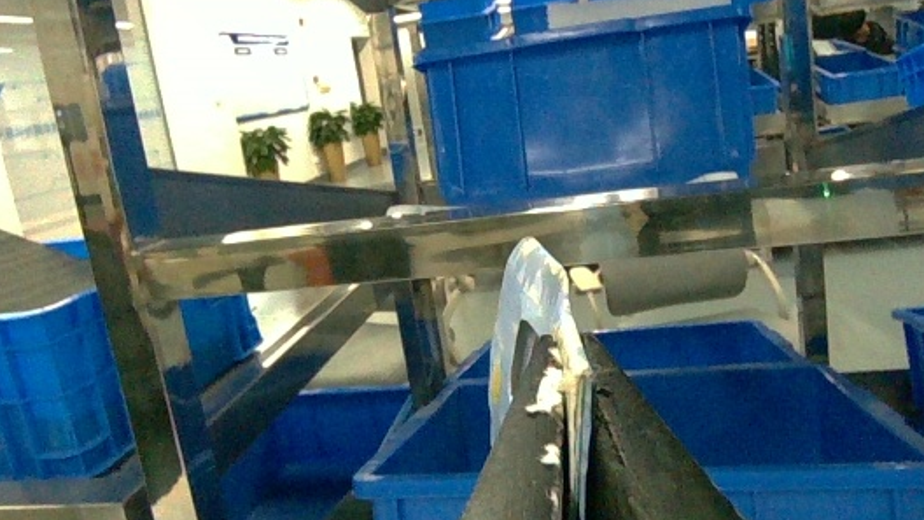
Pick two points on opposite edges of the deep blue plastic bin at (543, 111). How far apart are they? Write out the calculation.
True size ~ 32.9 cm
Endpoints: (434, 124), (747, 89)
Size in pixels = sqrt((747 - 434)**2 + (124 - 89)**2) = 315 px
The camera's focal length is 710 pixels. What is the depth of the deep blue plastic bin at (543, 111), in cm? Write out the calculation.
Depth = focal length * true size / size in pixels = 710 * 32.9 / 315 = 74.2 cm
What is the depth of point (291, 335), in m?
0.913
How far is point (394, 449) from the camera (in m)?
0.702
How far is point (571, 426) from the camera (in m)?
0.085
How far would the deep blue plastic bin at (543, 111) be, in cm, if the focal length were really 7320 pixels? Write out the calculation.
Depth = focal length * true size / size in pixels = 7320 * 32.9 / 315 = 764.5 cm
